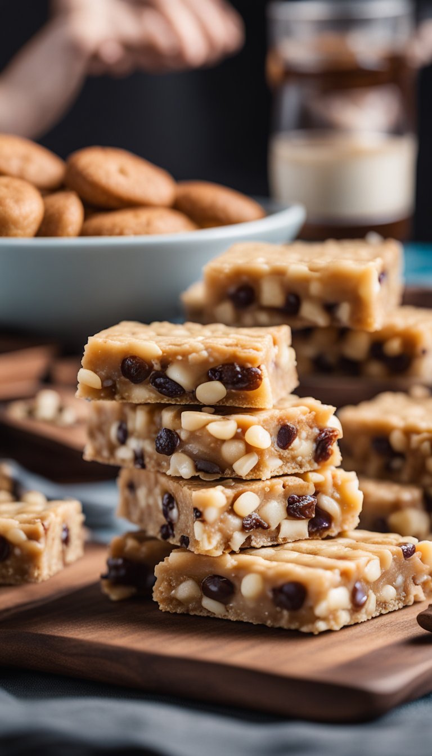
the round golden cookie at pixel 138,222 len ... 5.5 cm
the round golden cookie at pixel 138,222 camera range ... 80.7 cm
